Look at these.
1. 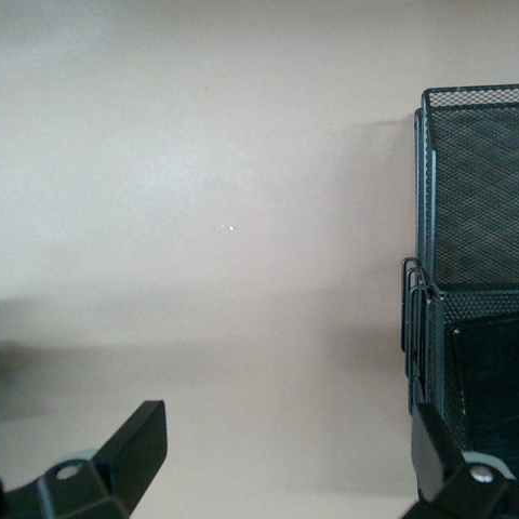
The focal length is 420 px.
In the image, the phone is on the right.
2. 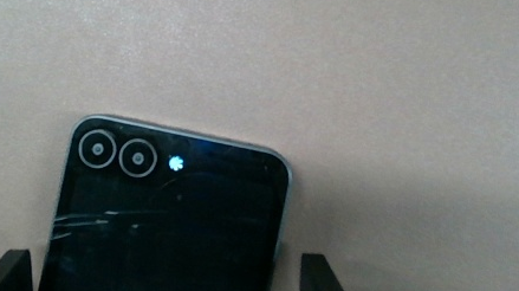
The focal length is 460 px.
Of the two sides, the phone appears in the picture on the left.
